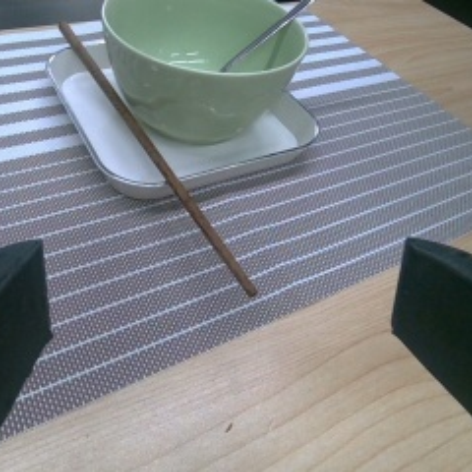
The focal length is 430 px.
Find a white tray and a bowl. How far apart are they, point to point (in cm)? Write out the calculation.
White tray: pixel (280, 134), depth ~ 29.5 cm
Bowl: pixel (174, 38), depth ~ 29.4 cm
Offset in the image plane ~ 9.9 cm
Depth offset = 29.5 - 29.4 = 0.1 cm
Total distance = sqrt(offset in the image plane**2 + depth offset**2) = sqrt(9.9**2 + 0.1**2) = 9.9 cm
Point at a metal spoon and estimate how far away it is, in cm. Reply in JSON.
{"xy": [272, 30], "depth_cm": 26.8}
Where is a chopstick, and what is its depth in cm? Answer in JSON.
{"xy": [136, 128], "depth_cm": 24.5}
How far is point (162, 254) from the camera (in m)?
0.22
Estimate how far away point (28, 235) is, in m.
0.22
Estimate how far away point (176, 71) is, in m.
0.21
